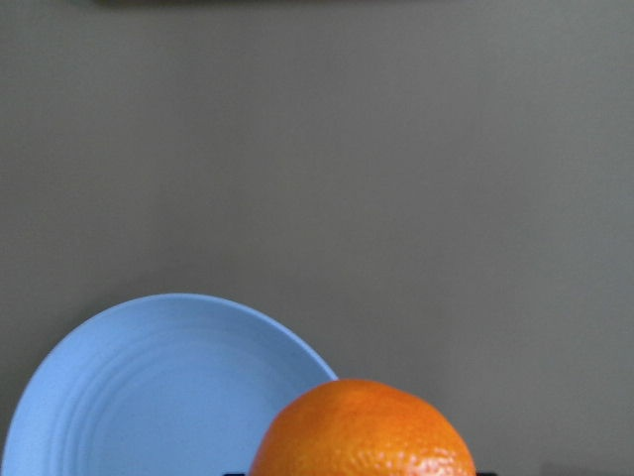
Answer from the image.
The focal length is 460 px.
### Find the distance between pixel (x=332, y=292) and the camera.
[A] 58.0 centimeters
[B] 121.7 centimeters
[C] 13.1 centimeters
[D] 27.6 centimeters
[D]

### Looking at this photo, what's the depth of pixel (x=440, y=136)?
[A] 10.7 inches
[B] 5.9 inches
[A]

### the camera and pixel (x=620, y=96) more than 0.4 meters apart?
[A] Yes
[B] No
[B]

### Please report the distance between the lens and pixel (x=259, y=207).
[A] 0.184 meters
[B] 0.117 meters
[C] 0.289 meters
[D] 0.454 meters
[C]

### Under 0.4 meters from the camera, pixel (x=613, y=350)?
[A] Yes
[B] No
[A]

